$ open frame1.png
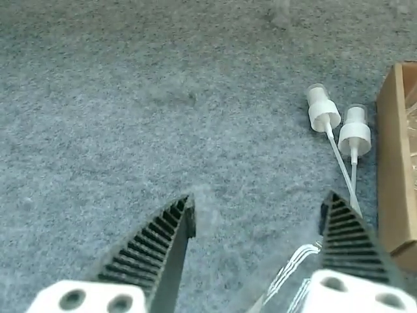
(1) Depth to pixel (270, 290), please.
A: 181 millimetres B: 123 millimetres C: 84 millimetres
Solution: A
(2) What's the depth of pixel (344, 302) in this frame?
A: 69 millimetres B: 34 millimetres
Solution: A
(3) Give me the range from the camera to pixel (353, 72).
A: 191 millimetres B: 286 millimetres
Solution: B
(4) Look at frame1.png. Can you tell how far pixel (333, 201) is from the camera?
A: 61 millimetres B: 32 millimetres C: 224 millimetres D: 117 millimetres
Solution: D
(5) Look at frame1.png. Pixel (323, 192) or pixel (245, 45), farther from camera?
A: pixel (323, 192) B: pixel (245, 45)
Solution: B
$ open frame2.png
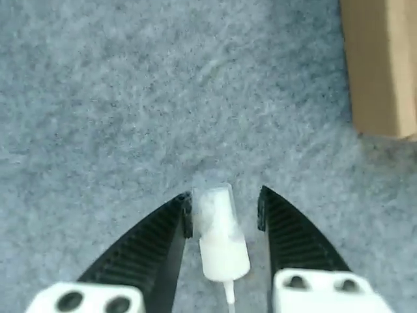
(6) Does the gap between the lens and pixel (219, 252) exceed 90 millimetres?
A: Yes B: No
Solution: A
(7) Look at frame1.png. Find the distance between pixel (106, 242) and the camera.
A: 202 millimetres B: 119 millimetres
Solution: A
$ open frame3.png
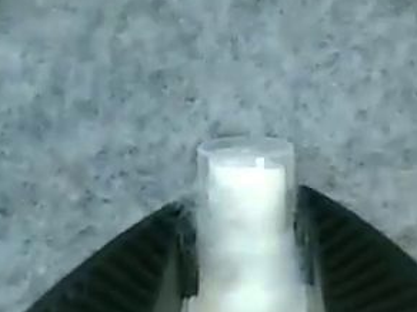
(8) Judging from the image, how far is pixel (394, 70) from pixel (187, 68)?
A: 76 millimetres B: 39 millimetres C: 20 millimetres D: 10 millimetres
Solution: B
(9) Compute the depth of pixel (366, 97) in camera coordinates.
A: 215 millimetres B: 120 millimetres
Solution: B
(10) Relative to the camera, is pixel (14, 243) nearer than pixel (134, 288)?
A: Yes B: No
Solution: B
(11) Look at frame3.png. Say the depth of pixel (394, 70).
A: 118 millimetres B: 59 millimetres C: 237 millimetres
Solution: A
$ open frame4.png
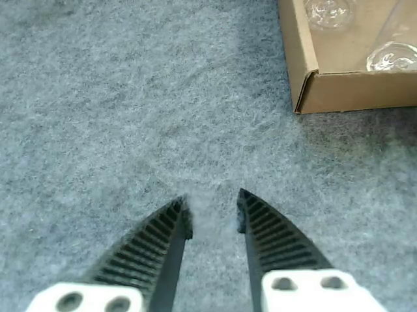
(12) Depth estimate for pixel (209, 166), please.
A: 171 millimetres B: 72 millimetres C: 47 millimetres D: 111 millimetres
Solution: A
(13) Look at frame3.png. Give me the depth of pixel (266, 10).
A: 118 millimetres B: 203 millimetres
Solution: A
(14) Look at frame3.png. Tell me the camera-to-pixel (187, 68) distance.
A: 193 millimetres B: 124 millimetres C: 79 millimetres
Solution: B
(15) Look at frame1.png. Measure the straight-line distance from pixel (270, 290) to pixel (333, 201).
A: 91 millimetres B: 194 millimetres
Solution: A
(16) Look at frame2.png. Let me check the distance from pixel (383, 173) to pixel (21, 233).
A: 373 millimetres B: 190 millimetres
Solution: B
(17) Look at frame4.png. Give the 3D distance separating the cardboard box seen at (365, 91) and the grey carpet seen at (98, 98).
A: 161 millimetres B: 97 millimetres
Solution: A
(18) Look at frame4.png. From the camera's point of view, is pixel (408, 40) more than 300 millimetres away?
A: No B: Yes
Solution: A
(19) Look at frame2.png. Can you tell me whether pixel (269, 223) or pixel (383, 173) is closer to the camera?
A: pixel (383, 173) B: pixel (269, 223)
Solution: B
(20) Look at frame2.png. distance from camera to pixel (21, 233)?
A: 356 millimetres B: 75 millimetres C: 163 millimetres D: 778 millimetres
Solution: C
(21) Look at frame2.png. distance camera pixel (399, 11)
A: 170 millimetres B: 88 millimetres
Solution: B
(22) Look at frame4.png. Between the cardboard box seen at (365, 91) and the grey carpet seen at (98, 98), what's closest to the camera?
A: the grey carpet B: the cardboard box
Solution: B
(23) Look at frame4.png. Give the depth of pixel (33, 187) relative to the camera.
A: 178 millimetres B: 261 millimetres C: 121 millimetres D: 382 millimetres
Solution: A
